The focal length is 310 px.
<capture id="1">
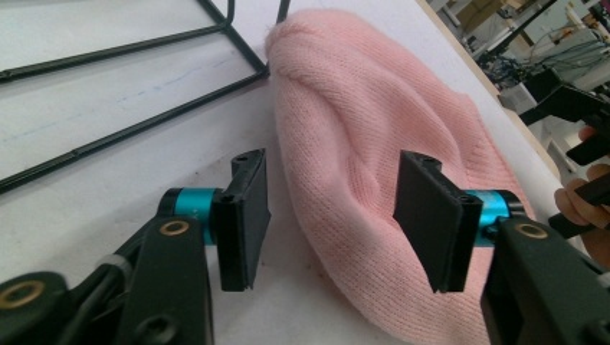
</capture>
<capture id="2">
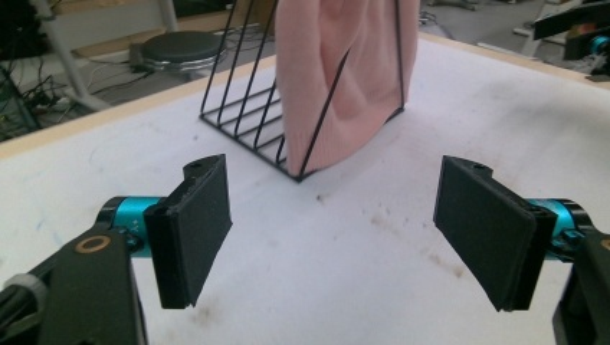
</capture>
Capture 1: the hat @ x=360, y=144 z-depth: 12.6 centimeters
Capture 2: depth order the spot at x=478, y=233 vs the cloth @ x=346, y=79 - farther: The cloth @ x=346, y=79
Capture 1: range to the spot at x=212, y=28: 15.4 centimeters
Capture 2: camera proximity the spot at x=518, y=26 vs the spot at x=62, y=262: The spot at x=62, y=262
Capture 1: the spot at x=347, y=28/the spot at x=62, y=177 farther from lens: The spot at x=347, y=28
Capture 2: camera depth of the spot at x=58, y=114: 153.4 centimeters
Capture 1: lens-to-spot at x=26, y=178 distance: 8.8 centimeters
